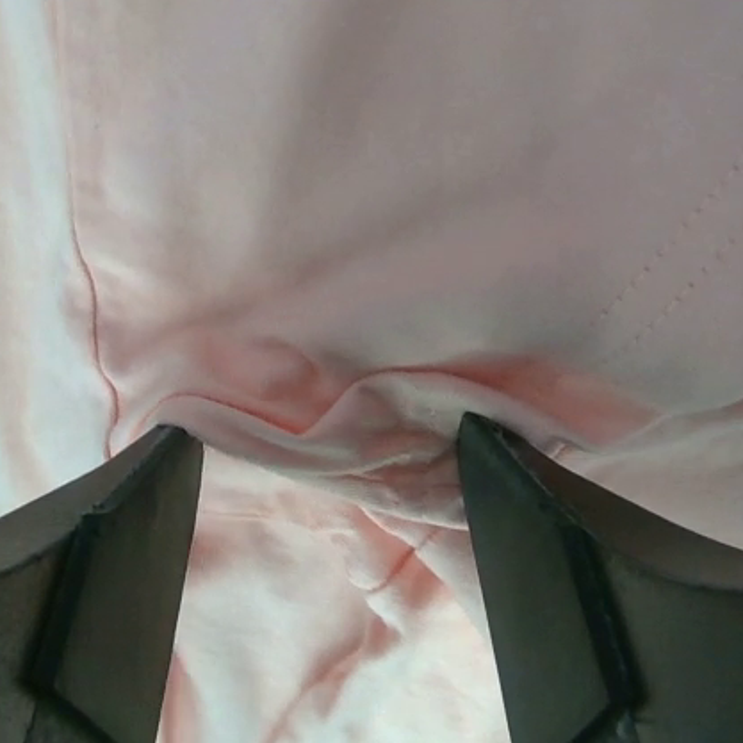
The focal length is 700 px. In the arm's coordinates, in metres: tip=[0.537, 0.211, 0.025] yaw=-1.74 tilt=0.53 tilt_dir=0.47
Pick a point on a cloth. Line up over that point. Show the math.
Cloth: at (300, 182)
Where the gripper would land: (328, 428)
Error right in the picture ~ -0.006 m
Error up in the picture ~ 0.052 m
Picture right, in the arm's axes = (cos(yaw), sin(yaw)) = (cos(-1.74), sin(-1.74)) = (-0.168, -0.986)
Picture up, in the arm's axes = (-sin(yaw), cos(yaw)) = (0.986, -0.168)
Move = error right * picture right + error up * picture up = -0.006 * (-0.168, -0.986) + 0.052 * (0.986, -0.168) = (0.052, -0.003) m
New position = tip + move = (0.537, 0.211) + (0.052, -0.003) = (0.589, 0.208) m
Length of the move = sqrt(0.052**2 + (-0.003)**2) = 0.052 m
Lined up before the move (within 0.02 m)? 0.052 >= 0.02, so no
